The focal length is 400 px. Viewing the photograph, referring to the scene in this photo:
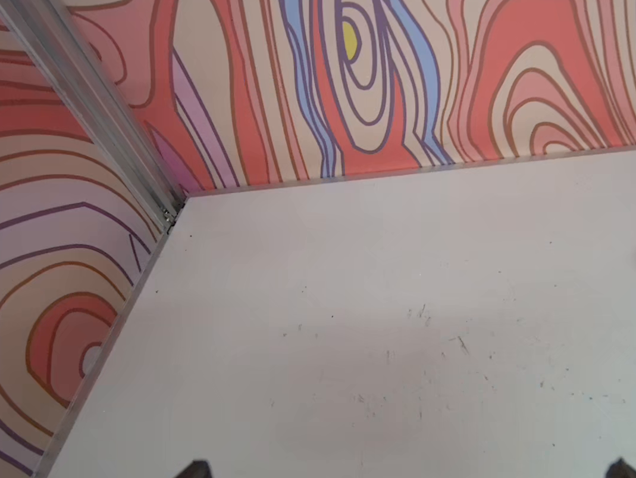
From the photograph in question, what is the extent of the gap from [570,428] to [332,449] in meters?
0.161

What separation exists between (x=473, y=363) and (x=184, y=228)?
34.3 centimetres

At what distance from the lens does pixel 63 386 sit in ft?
1.336

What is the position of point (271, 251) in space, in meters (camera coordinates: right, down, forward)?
(-0.042, 0.013, 0.424)

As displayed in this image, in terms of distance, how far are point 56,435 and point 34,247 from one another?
15.1 cm

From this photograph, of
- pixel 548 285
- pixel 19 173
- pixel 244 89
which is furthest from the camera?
pixel 244 89

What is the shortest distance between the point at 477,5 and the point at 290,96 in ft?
0.677

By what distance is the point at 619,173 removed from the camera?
0.355 m

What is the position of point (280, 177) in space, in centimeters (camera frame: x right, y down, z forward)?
(-4.0, -7.1, 51.9)

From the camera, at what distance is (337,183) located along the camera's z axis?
1.535 feet

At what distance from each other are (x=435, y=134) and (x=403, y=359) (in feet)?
0.832

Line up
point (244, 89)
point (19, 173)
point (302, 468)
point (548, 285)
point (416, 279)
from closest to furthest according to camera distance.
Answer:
point (302, 468) < point (548, 285) < point (416, 279) < point (19, 173) < point (244, 89)

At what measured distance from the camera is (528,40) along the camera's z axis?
0.365m

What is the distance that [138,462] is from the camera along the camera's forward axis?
0.314 m

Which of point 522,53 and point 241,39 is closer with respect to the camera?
point 522,53

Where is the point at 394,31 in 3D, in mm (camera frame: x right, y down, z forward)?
(77, -187, 389)

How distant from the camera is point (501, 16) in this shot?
14.16 inches

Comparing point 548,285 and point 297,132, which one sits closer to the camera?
point 548,285

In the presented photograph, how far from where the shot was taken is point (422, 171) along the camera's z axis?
455mm

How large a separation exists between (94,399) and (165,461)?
0.095 meters

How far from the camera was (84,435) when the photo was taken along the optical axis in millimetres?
343

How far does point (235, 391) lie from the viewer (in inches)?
12.91

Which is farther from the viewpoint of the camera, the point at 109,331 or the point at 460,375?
the point at 109,331
